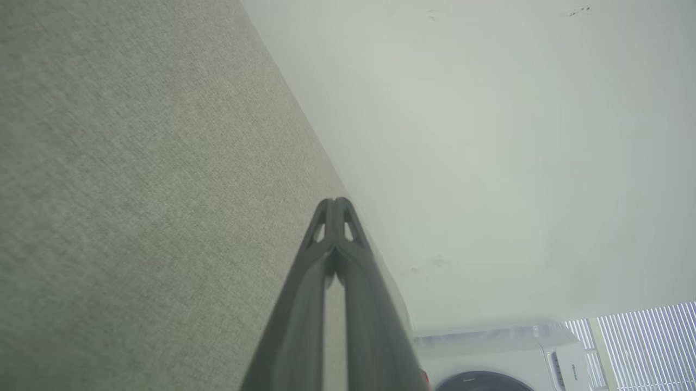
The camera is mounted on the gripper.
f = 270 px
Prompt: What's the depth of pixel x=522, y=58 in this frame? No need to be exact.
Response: 0.53 m

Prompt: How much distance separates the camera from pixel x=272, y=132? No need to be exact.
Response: 0.28 m

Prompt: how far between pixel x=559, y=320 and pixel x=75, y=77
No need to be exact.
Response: 1.41 m

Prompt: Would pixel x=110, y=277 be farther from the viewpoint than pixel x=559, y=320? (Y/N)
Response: N

